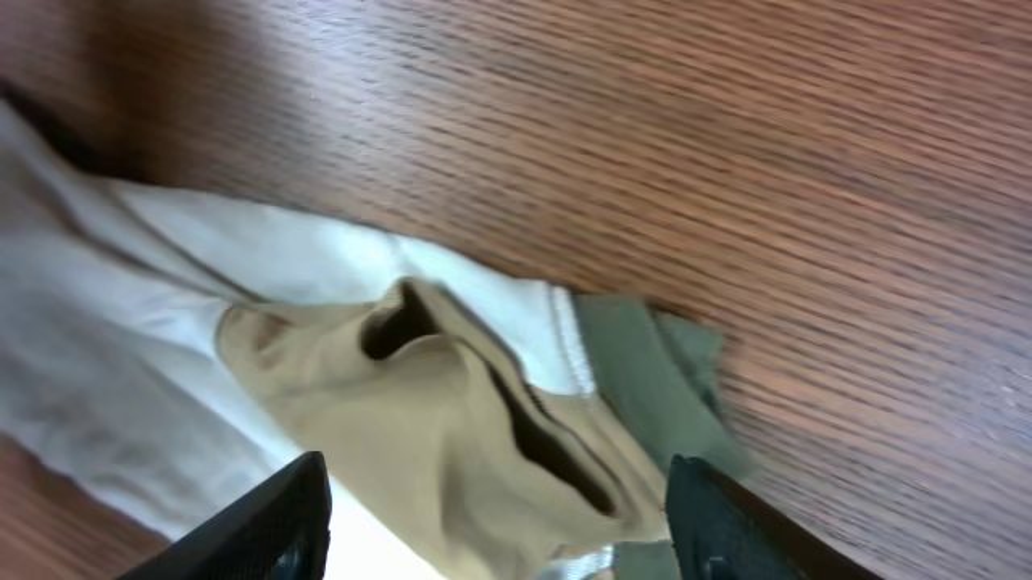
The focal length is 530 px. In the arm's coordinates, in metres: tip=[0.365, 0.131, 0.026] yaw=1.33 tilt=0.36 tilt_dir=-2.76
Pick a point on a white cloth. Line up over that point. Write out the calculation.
White cloth: at (131, 258)
Spot straight below the gripper: (531, 431)
Offset right in the image ≈ -0.111 m
Offset up in the image ≈ 0.036 m
Image right, in the arm's axes = (cos(yaw), sin(yaw)) = (cos(1.33), sin(1.33)) = (0.238, 0.971)
Image up, in the arm's axes = (-sin(yaw), cos(yaw)) = (-0.971, 0.238)
Move = offset right · image right + offset up · image up = -0.111 · (0.238, 0.971) + 0.036 · (-0.971, 0.238) = (-0.061, -0.099) m
New position = tip + move = (0.365, 0.131) + (-0.061, -0.099) = (0.304, 0.032) m
Length of the move = √((-0.061)² + (-0.099)²) = 0.116 m
Lined up before the move (within 0.02 m)? 0.116 ≥ 0.02, so no
